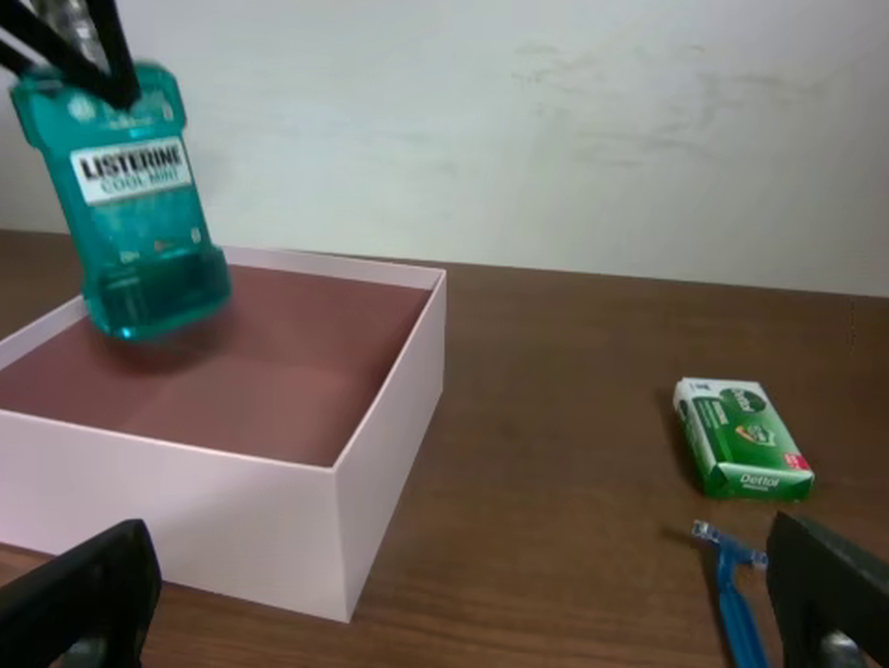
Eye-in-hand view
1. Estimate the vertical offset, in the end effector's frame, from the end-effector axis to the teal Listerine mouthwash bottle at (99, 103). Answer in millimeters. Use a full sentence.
The up/down move of the end effector in its own frame that lines it up with the teal Listerine mouthwash bottle at (99, 103) is 51 millimeters up.
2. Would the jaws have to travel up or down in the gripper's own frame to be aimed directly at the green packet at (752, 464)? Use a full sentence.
For pointing at the green packet at (752, 464), the required vertical shift in gripper coordinates is down.
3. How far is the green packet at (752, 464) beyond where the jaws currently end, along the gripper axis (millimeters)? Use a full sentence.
The axial distance from the jaws to the green packet at (752, 464) is 202 millimeters.
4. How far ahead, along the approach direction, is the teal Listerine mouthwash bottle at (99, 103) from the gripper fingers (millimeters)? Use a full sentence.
The fingertips would draw even with the teal Listerine mouthwash bottle at (99, 103) after a forward move of 230 millimeters.
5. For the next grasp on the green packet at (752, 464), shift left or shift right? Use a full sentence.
In this image, the green packet at (752, 464) sits on the gripper's right.
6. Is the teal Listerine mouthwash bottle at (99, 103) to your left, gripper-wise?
Yes
